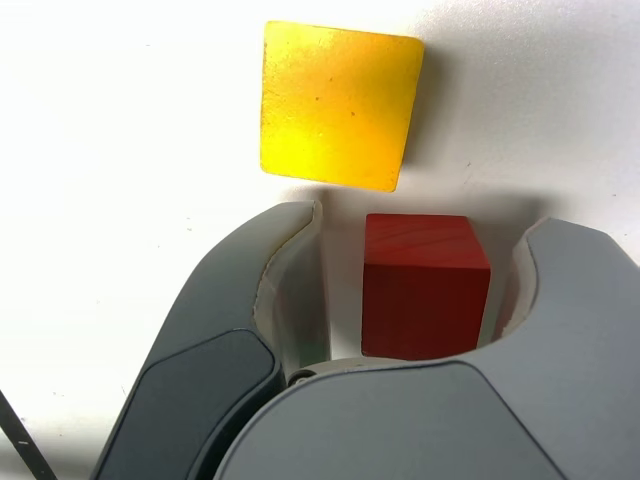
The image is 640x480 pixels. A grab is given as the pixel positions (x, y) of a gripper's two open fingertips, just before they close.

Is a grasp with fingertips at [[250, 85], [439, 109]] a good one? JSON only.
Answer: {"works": true}

